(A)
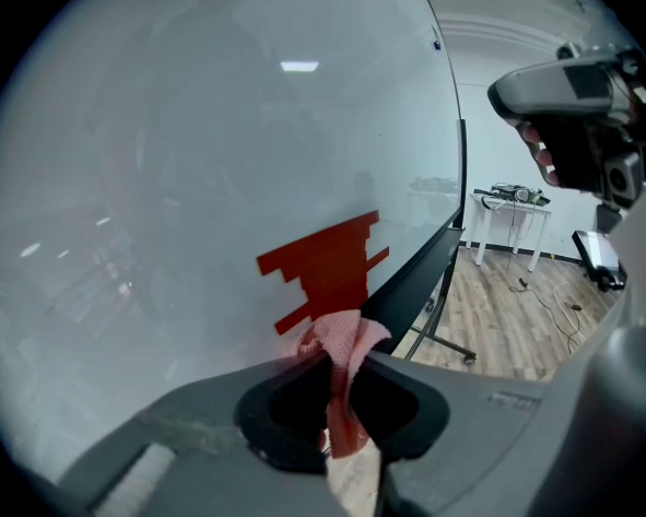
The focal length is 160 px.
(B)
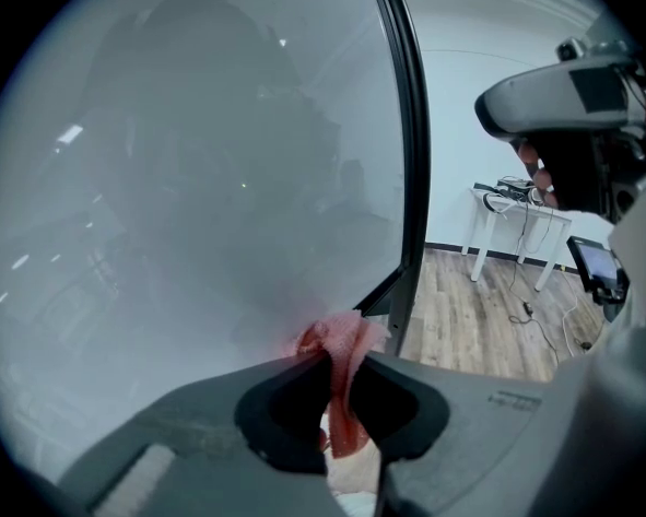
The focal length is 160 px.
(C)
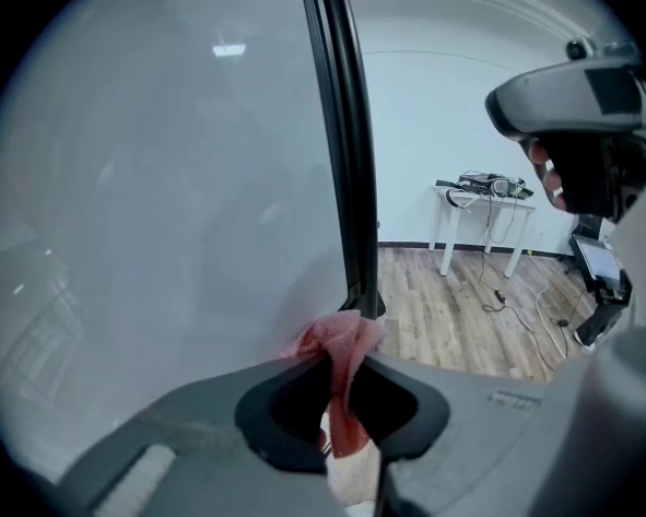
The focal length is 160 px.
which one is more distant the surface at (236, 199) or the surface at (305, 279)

the surface at (305, 279)

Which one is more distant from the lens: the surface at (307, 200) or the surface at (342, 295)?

the surface at (342, 295)

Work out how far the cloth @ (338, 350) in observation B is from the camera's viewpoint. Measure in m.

0.09 m

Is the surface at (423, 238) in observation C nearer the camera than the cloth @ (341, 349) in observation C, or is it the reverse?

the cloth @ (341, 349) in observation C

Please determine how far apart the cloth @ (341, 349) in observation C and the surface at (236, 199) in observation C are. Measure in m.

0.09 m

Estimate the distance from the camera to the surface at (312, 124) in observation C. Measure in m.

0.08 m

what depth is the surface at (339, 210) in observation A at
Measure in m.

0.11 m

